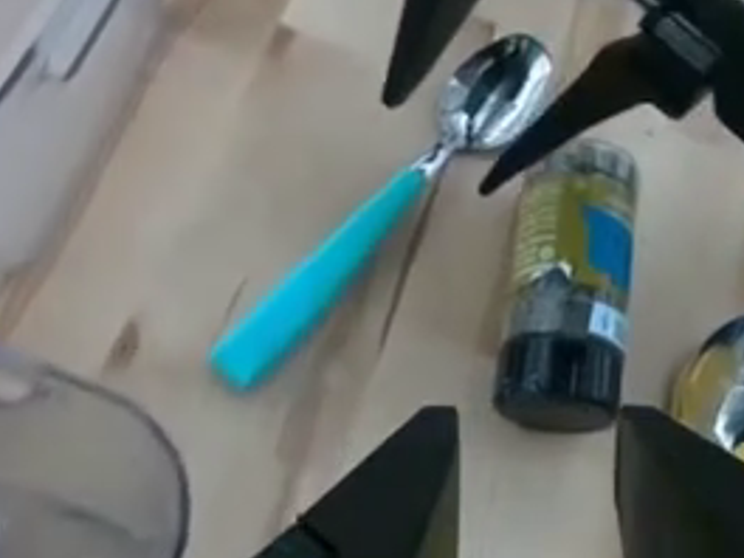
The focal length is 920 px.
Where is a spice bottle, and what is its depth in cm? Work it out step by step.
Location: (556, 395)
Endpoints: (511, 278), (625, 293)
Size in pixels = sqrt((625 - 511)^2 + (293 - 278)^2) = 115 px
Physical size: about 4.1 cm
Depth = focal length * physical size / size in pixels = 920 * 4.1 / 115 = 32.8 cm
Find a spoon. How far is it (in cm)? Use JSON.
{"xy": [494, 94], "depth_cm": 37.7}
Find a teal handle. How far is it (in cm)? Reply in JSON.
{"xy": [288, 314], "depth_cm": 32.2}
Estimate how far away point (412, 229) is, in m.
0.360
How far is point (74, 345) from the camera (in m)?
0.311
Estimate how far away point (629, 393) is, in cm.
35.5
